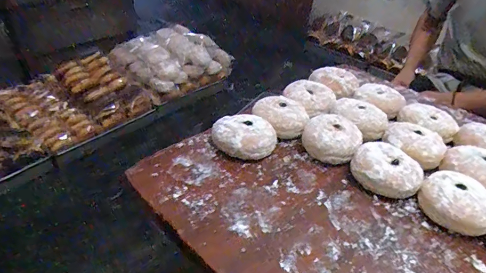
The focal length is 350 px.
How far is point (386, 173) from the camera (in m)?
0.456
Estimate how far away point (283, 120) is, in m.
0.535
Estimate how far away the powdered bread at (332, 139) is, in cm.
51.4
